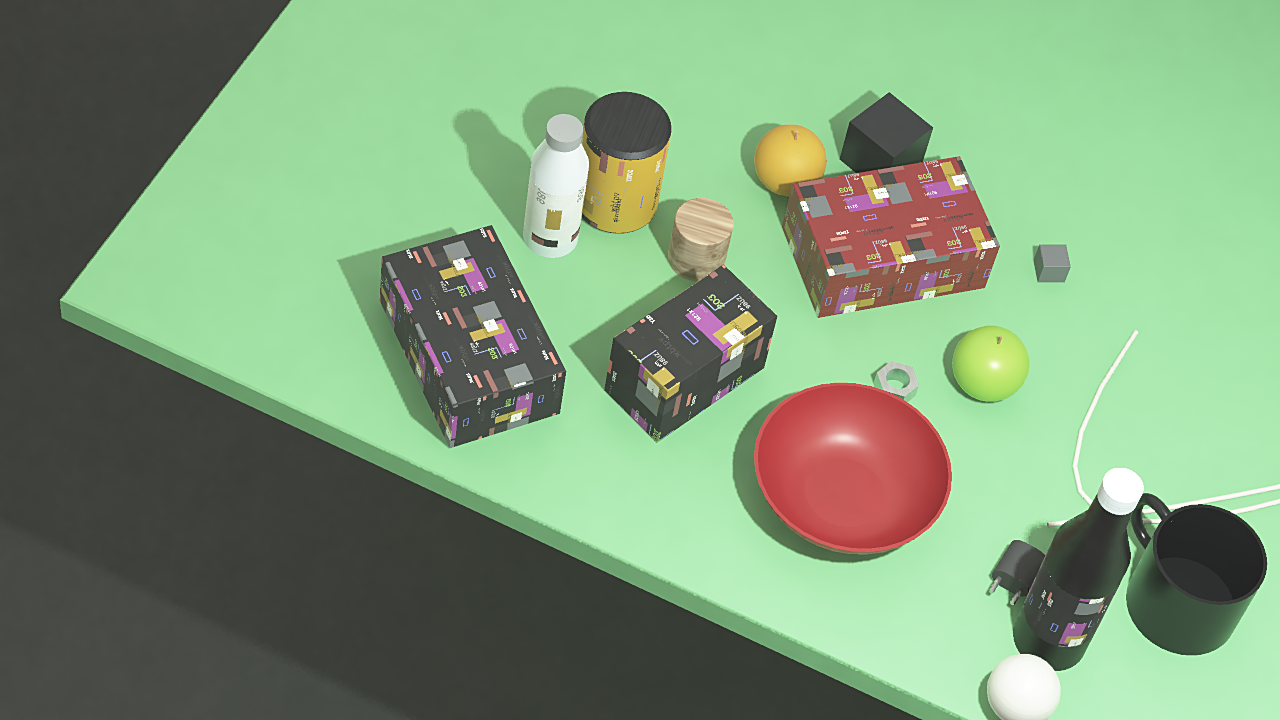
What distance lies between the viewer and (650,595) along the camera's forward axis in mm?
2880

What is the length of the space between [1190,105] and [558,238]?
0.63m

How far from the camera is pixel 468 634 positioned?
9.284ft

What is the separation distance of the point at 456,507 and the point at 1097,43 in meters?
0.87

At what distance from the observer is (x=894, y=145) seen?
2361 millimetres

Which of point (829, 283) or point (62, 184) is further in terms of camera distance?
point (62, 184)

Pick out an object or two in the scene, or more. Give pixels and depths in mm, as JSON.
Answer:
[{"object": "bottle", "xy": [1079, 575], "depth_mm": 2024}]

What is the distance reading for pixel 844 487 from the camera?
87.04 inches

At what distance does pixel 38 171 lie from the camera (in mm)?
3113

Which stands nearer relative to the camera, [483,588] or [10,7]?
[483,588]

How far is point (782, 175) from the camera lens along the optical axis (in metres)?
2.34

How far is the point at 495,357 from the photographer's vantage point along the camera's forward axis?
2174mm

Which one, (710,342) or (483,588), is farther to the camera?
(483,588)

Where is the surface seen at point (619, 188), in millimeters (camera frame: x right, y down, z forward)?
(-17, -145, 2283)

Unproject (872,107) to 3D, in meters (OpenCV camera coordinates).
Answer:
(0.206, -0.223, 2.383)

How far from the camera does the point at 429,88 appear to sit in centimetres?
241.0

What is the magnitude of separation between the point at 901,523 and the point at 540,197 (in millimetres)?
405

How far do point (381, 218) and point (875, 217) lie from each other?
42.4 centimetres
